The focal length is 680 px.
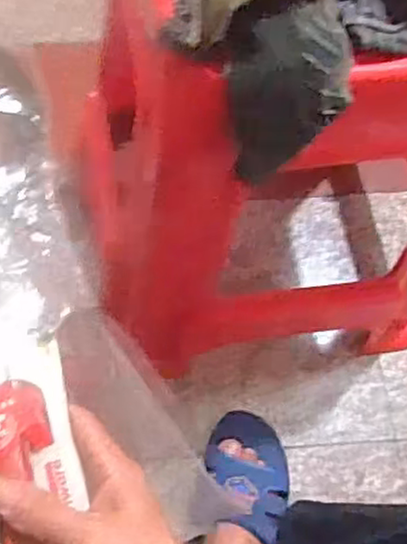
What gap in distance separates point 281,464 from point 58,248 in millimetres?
450

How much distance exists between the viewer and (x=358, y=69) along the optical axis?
457 millimetres

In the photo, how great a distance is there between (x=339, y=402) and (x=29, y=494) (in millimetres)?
547

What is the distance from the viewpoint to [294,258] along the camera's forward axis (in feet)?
3.020

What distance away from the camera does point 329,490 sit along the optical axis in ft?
2.668

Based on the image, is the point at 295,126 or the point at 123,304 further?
the point at 123,304

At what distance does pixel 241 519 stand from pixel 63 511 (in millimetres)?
416

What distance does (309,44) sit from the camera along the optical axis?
1.365ft

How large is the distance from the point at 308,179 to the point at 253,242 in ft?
0.375

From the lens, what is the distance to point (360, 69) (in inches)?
17.98

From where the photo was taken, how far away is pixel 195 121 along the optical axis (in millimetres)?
474

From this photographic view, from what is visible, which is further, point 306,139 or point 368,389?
point 368,389

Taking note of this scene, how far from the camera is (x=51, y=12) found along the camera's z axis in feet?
3.387

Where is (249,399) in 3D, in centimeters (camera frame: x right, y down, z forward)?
(5.5, 15.6, 85.1)

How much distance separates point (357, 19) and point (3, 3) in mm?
769

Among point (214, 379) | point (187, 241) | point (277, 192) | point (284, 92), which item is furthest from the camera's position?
point (277, 192)

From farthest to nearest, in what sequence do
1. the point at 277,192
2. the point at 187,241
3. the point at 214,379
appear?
the point at 277,192, the point at 214,379, the point at 187,241

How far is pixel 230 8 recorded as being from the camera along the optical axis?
0.402 meters

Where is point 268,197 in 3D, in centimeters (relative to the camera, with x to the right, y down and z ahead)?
(8.9, -10.4, 95.0)

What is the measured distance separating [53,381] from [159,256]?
26.6 cm

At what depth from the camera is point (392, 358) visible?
2.888 feet

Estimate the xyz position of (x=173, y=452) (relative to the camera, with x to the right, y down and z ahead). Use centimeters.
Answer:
(-3.5, 20.6, 78.7)
